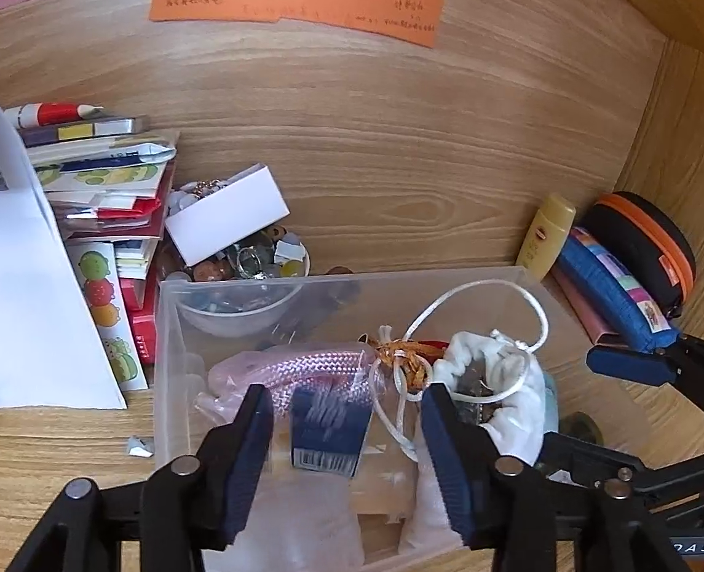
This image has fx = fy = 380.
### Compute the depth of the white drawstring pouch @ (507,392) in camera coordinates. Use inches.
That's 4.8 inches.

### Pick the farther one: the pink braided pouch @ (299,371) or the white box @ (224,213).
It would be the white box.

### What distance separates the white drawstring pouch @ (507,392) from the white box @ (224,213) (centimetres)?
They're about 17.7 centimetres apart.

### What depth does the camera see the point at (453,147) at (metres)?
That's 0.316 metres.

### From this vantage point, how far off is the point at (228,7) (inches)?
It's 7.5 inches away.

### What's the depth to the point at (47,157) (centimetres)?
Looks like 14.3 centimetres.

